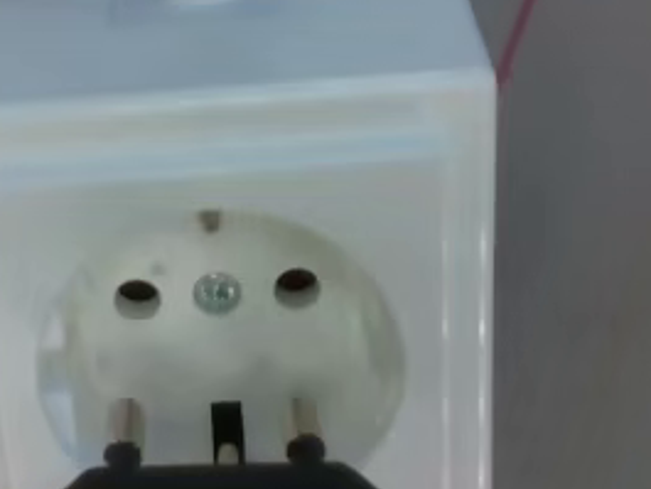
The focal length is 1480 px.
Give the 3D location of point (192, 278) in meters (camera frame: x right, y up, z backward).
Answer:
(-0.016, -0.004, -0.174)

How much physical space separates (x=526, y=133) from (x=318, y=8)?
0.163ft

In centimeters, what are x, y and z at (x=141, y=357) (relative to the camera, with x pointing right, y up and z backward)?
(-2.2, -1.4, -18.0)

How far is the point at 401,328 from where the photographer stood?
0.16m

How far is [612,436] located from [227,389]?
0.07 metres

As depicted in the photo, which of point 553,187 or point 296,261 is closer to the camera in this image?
point 296,261

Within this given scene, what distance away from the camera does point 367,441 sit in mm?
169

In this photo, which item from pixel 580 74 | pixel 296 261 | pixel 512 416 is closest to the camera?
pixel 296 261

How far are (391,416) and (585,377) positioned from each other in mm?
68

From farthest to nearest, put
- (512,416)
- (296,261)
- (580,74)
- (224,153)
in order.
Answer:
1. (512,416)
2. (580,74)
3. (296,261)
4. (224,153)

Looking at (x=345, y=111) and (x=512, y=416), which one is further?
(x=512, y=416)

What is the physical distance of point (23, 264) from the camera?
15.4 centimetres

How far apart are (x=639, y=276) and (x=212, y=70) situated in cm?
8.9

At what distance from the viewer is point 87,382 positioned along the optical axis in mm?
173

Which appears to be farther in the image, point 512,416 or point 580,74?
point 512,416

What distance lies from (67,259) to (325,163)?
2.9 centimetres

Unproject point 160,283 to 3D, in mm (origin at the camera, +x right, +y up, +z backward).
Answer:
(-19, -5, -175)

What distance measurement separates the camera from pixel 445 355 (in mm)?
163

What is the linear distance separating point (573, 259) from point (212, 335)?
2.48 inches

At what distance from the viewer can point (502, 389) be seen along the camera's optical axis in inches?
8.93

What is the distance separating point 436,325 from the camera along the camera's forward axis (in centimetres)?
16.1

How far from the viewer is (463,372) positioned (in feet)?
0.54

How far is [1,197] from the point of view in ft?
0.49
